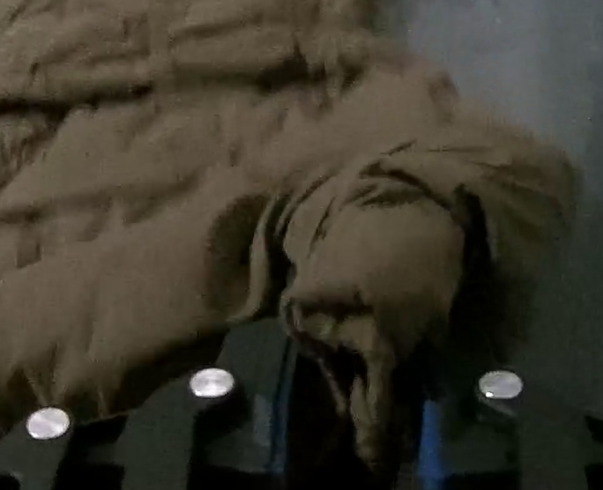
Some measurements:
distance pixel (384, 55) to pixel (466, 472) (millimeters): 252
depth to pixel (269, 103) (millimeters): 288
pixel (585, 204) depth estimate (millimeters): 230
